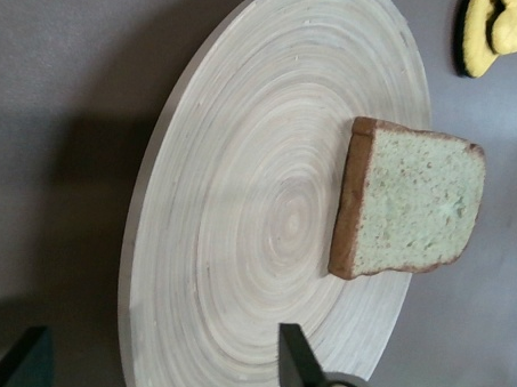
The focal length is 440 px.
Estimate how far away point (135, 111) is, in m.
0.211
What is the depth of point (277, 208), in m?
0.280
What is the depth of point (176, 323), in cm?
21.1
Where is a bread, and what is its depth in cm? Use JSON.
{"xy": [412, 183], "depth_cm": 32.6}
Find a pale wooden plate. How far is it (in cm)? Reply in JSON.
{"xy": [234, 206], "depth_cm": 24.6}
